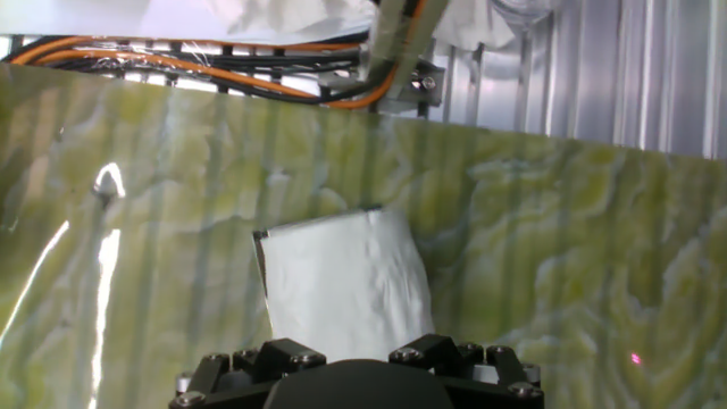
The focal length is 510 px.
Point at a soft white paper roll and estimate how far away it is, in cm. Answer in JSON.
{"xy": [340, 283], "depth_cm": 28.6}
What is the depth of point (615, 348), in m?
0.410
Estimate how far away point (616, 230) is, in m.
0.415
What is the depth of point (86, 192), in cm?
39.2
